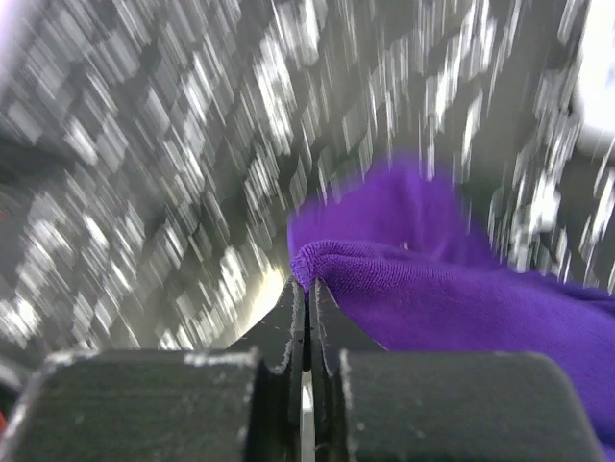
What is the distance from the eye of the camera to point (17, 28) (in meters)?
0.573

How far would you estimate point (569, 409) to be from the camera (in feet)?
0.101

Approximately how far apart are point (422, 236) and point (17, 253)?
21.21 inches

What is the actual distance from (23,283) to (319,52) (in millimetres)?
497

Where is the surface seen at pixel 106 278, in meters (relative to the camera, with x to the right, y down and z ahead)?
(-0.262, 0.055, 0.477)

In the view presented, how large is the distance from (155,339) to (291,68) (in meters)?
0.365

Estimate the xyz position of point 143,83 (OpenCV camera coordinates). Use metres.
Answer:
(-0.226, -0.204, 0.503)

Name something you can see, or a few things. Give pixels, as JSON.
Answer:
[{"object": "purple cloth", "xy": [432, 297]}]

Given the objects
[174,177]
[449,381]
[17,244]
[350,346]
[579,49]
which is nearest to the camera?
[449,381]

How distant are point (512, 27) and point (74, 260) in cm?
59.4

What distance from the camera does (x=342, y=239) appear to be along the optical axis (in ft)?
1.335

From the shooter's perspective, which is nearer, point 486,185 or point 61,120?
point 486,185

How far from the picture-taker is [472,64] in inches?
15.87

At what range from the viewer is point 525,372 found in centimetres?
3.3

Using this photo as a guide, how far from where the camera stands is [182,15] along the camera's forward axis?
0.503 metres

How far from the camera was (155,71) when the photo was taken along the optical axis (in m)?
0.501

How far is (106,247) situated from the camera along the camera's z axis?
483mm

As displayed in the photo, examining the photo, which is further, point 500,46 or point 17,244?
point 17,244
